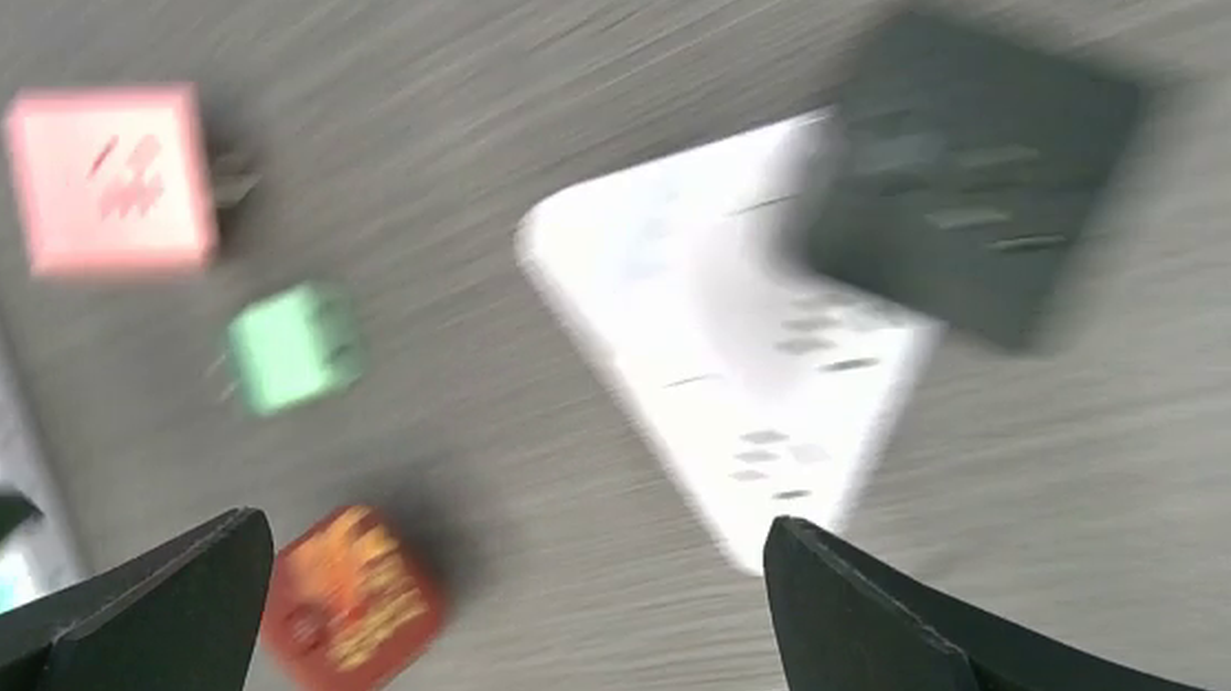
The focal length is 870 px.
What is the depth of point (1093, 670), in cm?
8.3
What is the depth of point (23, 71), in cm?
40.2
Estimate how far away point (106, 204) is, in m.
0.303
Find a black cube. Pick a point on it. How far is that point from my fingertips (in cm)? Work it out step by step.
Where the fingertips would meet: pixel (512, 538), depth ≈ 14.9 cm
Black cube: pixel (958, 179), depth ≈ 16.9 cm
Ahead = object depth − fingertip depth = 16.9 − 14.9 = 2.0 cm
Right of the fingertips ≈ 8.8 cm
Down from the fingertips ≈ -6.8 cm
Straight-line distance = √(ahead² + right² + down²) = √(2.0² + 8.8² + (-6.8)²) = 11.3 cm
